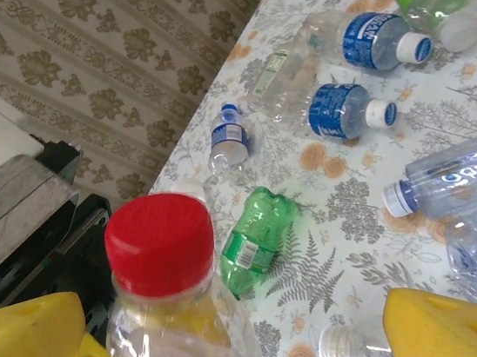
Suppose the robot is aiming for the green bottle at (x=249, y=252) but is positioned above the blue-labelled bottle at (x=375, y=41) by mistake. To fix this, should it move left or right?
left
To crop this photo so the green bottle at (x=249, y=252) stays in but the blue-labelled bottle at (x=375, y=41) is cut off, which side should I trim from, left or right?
right
